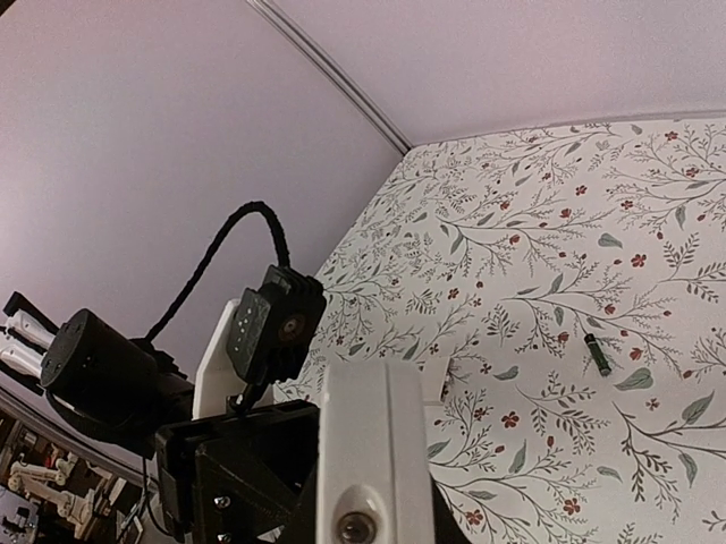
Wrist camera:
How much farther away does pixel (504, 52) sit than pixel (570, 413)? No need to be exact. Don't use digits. nine inches
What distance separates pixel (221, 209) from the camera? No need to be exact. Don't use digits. thirty inches
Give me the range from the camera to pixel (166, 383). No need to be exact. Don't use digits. nine inches
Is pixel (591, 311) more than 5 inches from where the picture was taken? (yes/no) yes
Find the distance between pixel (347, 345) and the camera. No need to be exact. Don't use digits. twenty-three inches
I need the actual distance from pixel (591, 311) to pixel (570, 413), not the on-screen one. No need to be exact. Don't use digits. four inches
